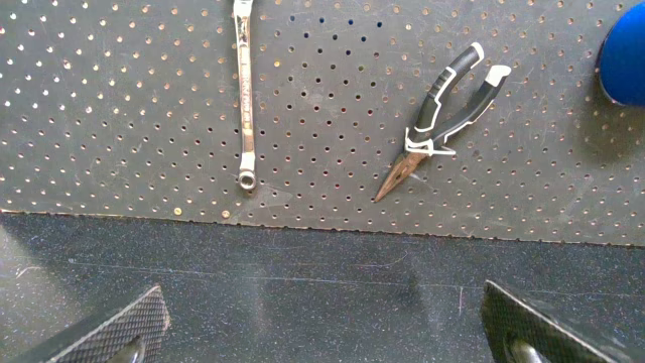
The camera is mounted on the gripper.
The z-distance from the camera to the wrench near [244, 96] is 30 centimeters.
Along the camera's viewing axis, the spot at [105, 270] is 29 centimeters out.
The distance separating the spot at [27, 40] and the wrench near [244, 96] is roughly 20 centimeters.
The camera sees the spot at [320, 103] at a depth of 31 centimeters.
